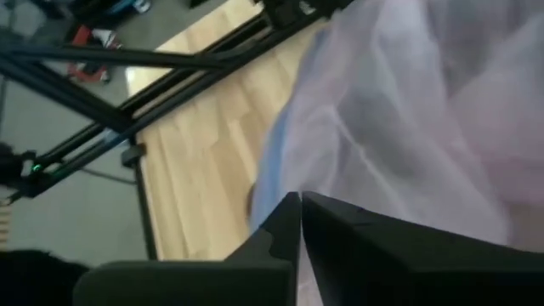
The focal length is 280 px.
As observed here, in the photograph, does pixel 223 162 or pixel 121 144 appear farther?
pixel 121 144

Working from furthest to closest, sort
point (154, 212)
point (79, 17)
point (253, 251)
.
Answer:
point (79, 17)
point (154, 212)
point (253, 251)

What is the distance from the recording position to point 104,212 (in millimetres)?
1523

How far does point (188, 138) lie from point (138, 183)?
123mm

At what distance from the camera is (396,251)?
53 mm

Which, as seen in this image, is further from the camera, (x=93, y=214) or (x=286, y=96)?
(x=93, y=214)

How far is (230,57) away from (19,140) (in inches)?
96.51

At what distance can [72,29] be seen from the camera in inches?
70.56

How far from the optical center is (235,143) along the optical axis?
0.457 meters

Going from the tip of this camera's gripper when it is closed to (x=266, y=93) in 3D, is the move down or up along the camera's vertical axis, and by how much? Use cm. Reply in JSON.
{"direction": "up", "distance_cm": 12.3}

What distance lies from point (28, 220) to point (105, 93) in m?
0.936

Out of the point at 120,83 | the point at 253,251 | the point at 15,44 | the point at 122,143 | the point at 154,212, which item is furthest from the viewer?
the point at 120,83

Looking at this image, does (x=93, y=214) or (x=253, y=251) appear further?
(x=93, y=214)

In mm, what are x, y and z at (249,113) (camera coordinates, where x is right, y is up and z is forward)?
(-40, 71, 468)

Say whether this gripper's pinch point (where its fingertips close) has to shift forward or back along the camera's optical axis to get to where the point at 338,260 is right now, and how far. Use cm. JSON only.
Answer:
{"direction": "back", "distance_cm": 5.1}

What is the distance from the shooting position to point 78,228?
1549 millimetres

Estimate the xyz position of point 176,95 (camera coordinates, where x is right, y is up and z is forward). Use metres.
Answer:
(-0.184, 0.113, 0.522)

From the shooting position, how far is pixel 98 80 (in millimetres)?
1921

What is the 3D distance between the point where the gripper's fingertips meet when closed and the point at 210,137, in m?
0.393

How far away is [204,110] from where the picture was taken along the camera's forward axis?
1.660 ft

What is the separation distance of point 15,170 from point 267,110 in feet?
1.659

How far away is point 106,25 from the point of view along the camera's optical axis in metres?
2.167

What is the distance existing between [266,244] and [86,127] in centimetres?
64.0

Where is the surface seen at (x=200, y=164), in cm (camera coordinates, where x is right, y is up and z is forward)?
(-12.4, -1.6, 46.7)

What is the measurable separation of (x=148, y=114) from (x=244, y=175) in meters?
0.249

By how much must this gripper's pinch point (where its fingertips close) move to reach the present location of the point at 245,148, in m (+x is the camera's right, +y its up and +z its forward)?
(-0.056, 0.029, 0.338)

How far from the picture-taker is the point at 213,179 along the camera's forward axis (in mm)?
447
